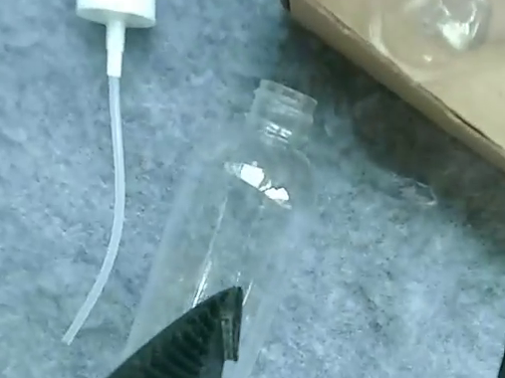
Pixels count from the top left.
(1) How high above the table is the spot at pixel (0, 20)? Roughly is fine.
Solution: ~0 centimetres
